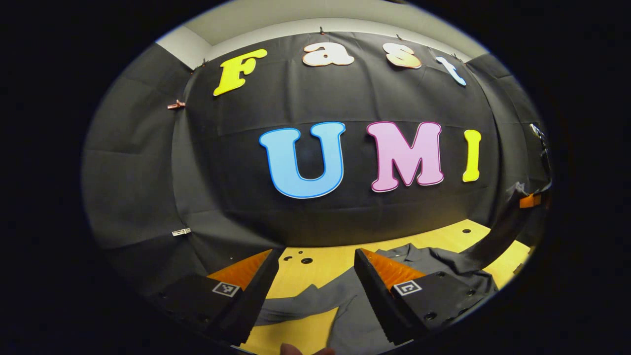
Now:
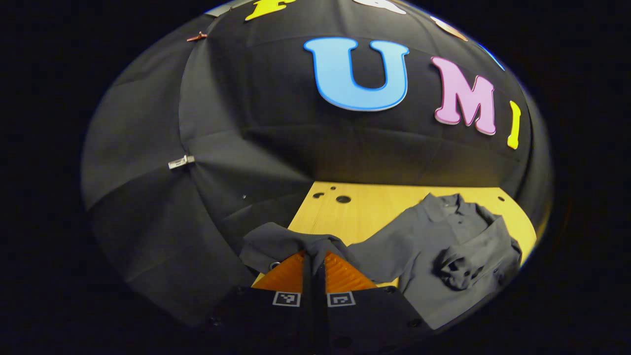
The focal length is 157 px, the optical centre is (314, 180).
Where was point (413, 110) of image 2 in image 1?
[351, 188]
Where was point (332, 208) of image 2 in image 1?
[297, 268]
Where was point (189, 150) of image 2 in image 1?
[185, 223]
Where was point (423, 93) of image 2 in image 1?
[359, 168]
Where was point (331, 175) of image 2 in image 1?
[298, 242]
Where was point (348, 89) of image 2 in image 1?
[295, 182]
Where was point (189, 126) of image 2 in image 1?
[184, 204]
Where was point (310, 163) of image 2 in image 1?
[282, 234]
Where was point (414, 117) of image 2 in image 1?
[352, 194]
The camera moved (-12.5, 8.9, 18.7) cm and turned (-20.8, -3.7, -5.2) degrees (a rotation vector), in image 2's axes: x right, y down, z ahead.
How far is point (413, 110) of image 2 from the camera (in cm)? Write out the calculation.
In image 1: (351, 188)
Lens distortion: too large to triangulate
Depth by eye ≈ 38.8 cm
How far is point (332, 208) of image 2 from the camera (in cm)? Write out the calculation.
In image 1: (297, 268)
Lens distortion: too large to triangulate
Depth by eye ≈ 50.7 cm
